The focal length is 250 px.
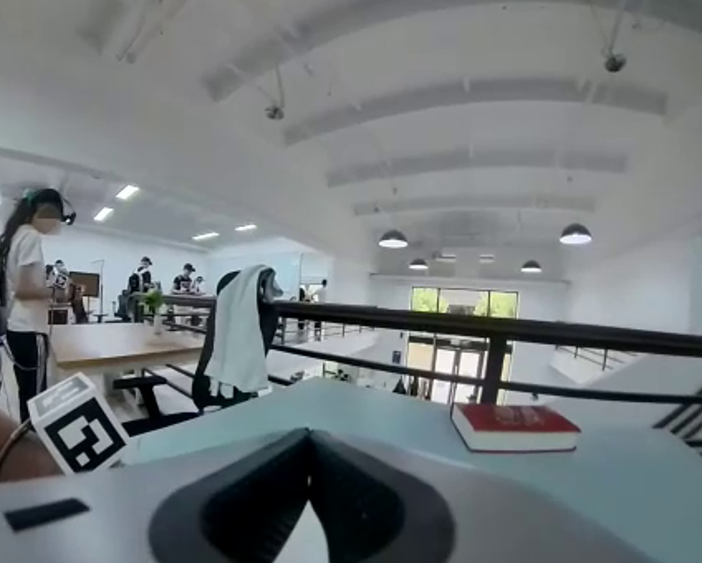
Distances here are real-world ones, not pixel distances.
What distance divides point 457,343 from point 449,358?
20.37 inches

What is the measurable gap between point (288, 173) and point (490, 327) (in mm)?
4360

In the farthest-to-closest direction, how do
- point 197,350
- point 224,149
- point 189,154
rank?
point 224,149 > point 189,154 > point 197,350

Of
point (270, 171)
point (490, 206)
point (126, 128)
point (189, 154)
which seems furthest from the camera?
point (490, 206)

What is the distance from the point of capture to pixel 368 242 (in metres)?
6.988

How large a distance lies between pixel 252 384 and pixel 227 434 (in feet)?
1.300

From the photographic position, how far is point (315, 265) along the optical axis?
6032 millimetres

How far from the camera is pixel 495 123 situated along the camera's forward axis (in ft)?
10.797

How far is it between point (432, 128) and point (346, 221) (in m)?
2.957

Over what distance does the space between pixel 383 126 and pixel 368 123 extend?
0.249m

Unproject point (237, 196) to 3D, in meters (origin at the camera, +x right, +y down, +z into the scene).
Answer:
(-1.591, -1.259, 3.315)

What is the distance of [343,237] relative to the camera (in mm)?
5971

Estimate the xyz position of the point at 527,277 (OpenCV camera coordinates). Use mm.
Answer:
(4577, -196, 5964)

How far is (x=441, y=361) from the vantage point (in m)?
7.310

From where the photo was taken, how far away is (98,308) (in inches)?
152.51

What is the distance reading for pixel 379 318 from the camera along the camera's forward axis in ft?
3.112

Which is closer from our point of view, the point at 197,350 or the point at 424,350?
the point at 197,350

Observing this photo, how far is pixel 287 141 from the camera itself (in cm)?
391.1

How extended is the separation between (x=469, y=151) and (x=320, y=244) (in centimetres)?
329.8

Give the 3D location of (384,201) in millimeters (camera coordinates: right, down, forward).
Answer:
(818, -1907, 5914)

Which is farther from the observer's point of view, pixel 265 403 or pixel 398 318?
pixel 398 318

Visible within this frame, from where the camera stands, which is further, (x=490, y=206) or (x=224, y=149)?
(x=490, y=206)

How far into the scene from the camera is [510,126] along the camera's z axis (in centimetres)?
327.8
